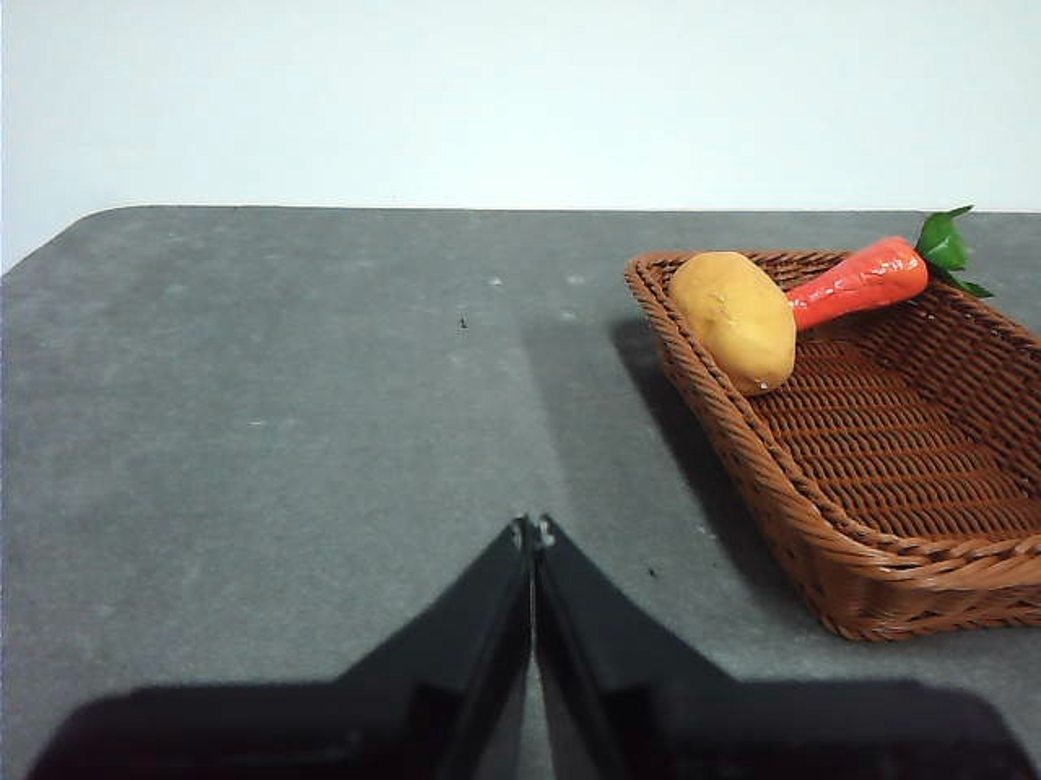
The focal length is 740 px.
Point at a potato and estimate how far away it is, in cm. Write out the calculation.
Location: (736, 309)
Endpoints: (694, 257), (788, 375)
Size in pixels = √((788 - 694)² + (375 - 257)²) = 151 px
Physical size ≈ 8.5 cm
Distance from the camera = focal length · physical size / size in pixels = 740 · 8.5 / 151 = 41.7 cm
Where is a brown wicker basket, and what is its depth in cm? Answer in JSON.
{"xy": [884, 470], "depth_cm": 36.0}
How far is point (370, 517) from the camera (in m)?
0.328
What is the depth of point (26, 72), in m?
0.632
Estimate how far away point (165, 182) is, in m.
0.693
